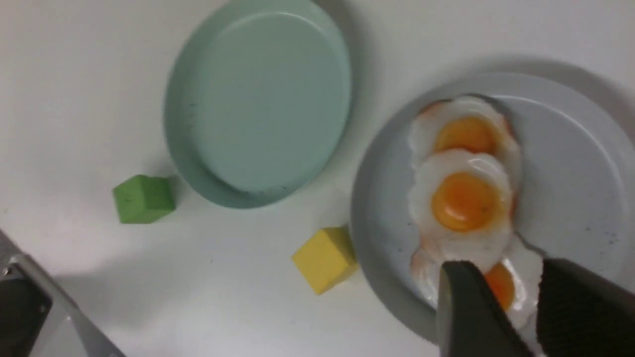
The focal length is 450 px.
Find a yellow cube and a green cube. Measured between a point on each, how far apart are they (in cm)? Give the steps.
Yellow cube: pixel (325, 261), depth ≈ 32.3 cm
Green cube: pixel (144, 202), depth ≈ 39.7 cm
Offset in the image plane ≈ 16.4 cm
Depth offset = 39.7 - 32.3 = 7.4 cm
Distance = sqrt(offset in the image plane^2 + depth offset^2) = sqrt(16.4^2 + 7.4^2) = 18.0 cm
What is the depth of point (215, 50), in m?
0.420
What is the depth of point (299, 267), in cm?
33.1
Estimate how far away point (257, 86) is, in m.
0.398
